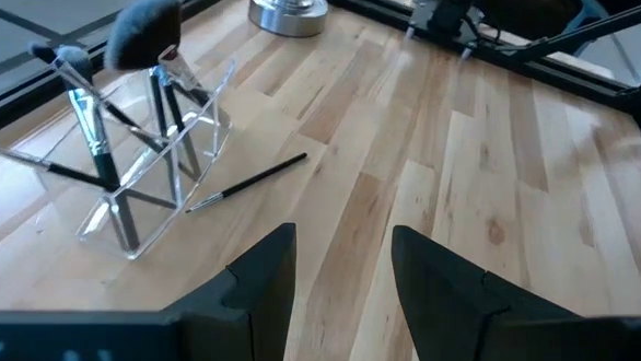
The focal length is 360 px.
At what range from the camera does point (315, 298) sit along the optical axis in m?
0.277

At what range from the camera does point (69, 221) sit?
0.906 ft

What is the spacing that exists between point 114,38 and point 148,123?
0.137 metres

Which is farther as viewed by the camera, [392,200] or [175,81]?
[392,200]

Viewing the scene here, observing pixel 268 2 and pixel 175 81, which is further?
pixel 268 2

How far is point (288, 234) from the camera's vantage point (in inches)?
3.77

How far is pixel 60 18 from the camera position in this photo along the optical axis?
1895 mm

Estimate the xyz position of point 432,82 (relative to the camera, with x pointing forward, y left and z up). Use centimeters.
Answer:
(54.9, -17.4, 15.2)

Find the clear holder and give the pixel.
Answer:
(152, 163)

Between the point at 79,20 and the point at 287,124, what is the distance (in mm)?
2138

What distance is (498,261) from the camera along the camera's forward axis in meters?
0.338

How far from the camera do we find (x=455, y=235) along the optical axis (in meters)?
0.350

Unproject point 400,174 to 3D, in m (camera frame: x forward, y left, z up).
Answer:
(0.393, -0.089, 0.007)

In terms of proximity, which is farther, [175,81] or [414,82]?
[414,82]

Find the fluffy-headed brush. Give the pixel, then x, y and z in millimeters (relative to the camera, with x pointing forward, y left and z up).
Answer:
(147, 32), at (247, 122, 104)

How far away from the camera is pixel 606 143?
21.09 inches

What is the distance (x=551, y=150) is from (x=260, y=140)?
1.312 ft

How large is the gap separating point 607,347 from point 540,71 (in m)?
0.721

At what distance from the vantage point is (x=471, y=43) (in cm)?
63.1
